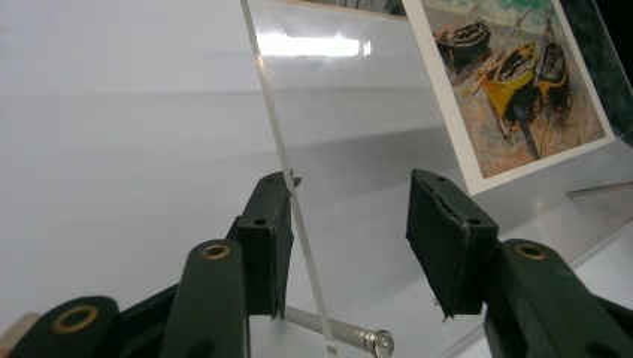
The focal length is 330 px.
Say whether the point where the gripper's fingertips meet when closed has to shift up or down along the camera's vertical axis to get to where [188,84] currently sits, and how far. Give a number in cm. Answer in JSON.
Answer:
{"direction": "up", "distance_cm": 7.5}

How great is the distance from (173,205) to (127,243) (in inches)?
1.12

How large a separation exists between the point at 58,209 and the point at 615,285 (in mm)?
362

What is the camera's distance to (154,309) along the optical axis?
62 millimetres

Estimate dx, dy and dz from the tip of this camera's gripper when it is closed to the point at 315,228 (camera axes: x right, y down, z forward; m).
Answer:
(-0.010, 0.020, 0.063)

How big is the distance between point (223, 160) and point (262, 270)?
0.134 m

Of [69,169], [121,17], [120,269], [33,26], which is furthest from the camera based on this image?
[121,17]

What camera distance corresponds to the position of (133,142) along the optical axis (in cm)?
18.3

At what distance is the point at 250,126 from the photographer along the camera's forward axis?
0.732 ft

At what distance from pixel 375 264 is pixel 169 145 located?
0.449ft

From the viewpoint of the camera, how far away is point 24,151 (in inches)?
6.24

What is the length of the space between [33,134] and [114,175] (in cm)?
4.7

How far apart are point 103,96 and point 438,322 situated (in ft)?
0.764

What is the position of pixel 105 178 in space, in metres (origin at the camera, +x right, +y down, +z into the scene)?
(-0.107, -0.001, 0.163)

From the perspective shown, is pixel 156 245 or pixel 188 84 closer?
pixel 156 245

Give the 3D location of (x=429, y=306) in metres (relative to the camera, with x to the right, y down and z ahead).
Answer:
(0.060, 0.068, 0.172)

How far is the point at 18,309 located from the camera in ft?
0.391

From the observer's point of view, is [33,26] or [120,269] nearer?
[120,269]

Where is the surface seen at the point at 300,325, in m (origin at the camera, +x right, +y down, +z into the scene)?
(-0.007, 0.061, 0.135)

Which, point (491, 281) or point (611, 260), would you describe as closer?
point (491, 281)

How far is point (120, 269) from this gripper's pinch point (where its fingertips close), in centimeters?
10.3

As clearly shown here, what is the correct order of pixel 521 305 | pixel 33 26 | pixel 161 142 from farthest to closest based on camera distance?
pixel 33 26
pixel 161 142
pixel 521 305

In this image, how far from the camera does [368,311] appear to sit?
6.34 inches

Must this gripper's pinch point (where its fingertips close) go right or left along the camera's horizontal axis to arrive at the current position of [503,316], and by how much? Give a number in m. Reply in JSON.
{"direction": "right", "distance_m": 0.028}

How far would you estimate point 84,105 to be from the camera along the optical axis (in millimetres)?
188

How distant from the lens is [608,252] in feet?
0.873

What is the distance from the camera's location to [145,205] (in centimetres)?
16.2
